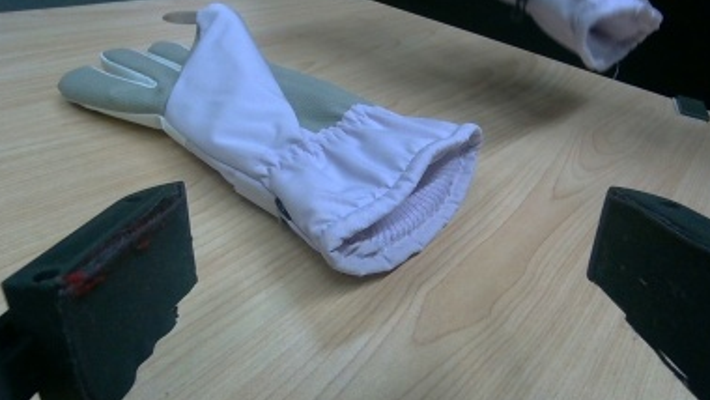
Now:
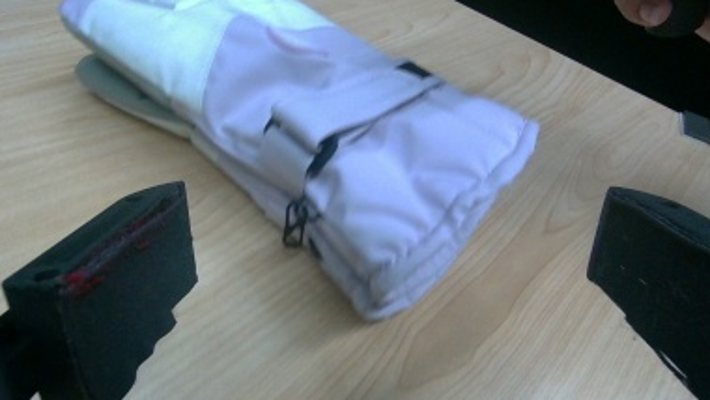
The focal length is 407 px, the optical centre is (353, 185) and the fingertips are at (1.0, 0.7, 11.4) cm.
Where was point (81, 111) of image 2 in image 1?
[73, 117]
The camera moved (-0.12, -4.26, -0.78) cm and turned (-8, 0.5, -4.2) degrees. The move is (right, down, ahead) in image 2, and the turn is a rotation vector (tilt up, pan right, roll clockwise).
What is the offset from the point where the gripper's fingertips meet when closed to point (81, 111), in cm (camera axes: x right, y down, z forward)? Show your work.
Same point in image 1: (73, 117)
Lens distortion: small
Without the rotation = (73, 117) rotated by (8, -0.5, 4.2) degrees = (65, 34)
Shift in y = 34 − 111 = -77 px
Pixels from centre = 34 − 185 = -151 px
Depth = (focal length × move down − pixels from centre × move ahead) ÷ shift = (407 × (-4.26) − (-151) × (-0.78)) ÷ (-77) = (-1733.82 − 117.78) ÷ (-77) = -1851.6 ÷ (-77) = 24.0 cm
Right of the camera ≈ -16.2 cm
Down from the camera ≈ -4.4 cm
From the fingertips = (right, down, depth) − fingertips = (-16.2, -4.4, 24.0) − (1.0, 0.7, 11.4) = (-17.2, -5.1, 12.6) cm
Between the fingers? no
